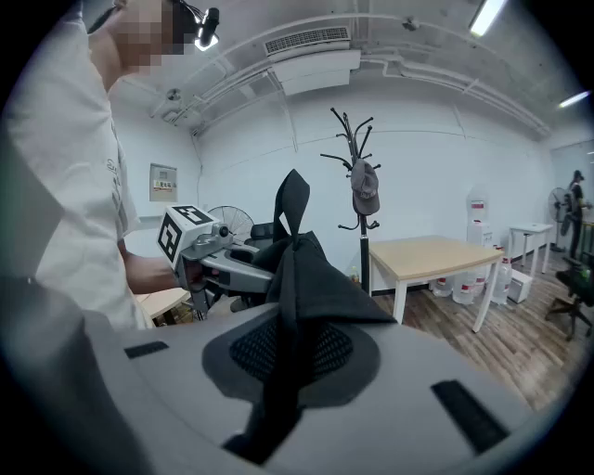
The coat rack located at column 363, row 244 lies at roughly 760 mm from the camera.
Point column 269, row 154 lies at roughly 1766 mm from the camera.
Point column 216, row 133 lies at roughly 1879 mm from the camera.
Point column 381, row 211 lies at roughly 1535 mm from the camera.
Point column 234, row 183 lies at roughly 1927 mm from the camera.
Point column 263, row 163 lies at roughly 1801 mm from the camera.
